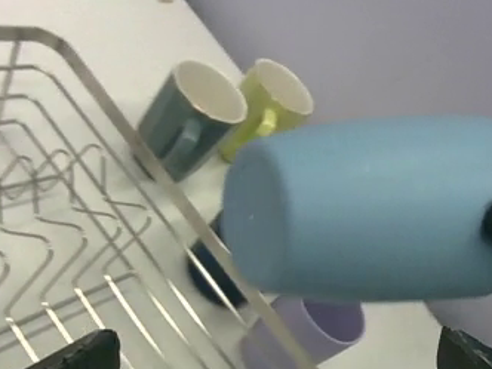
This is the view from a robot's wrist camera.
**wondering how long the blue cup @ 365,211 is
A. 100 millimeters
B. 52 millimeters**
A

**How wide is the blue cup @ 365,211, so I know how far to open the claw?
A. 44 millimeters
B. 66 millimeters**
B

**Which is at less depth: the rack @ 46,233 or the blue cup @ 365,211?
A. the blue cup
B. the rack**
A

